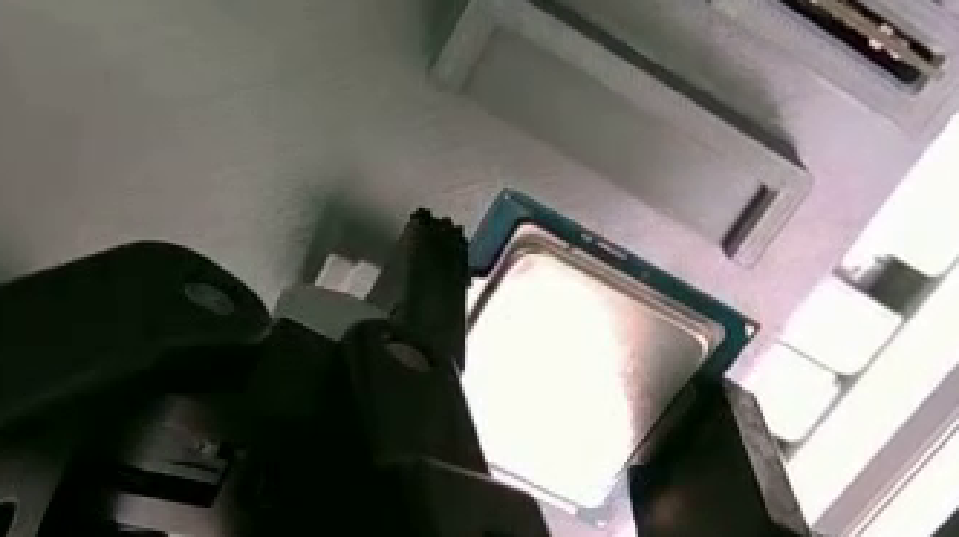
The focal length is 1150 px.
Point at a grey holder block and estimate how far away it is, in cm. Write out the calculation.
Location: (530, 62)
Edges: (459, 21), (789, 218)
Size in pixels = √((789 - 459)² + (218 - 21)²) = 384 px
True size ≈ 5.8 cm
Distance = focal length · true size / size in pixels = 1150 · 5.8 / 384 = 17.4 cm
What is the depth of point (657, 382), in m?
0.16
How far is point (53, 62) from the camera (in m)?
0.18
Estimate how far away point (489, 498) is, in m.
0.10
